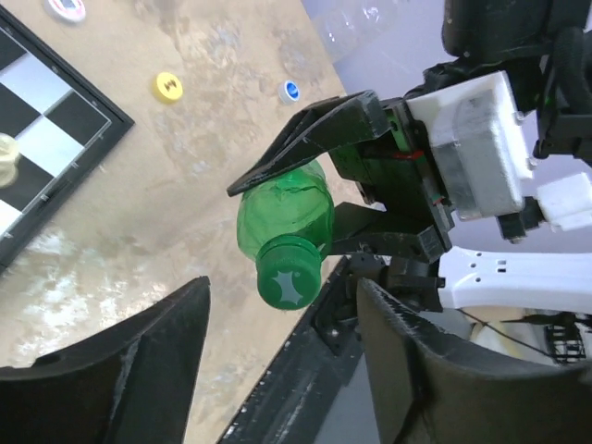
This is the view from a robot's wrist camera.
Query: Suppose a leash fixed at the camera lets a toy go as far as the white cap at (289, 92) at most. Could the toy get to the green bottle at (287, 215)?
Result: yes
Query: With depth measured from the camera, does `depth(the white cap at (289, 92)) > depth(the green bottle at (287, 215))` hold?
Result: yes
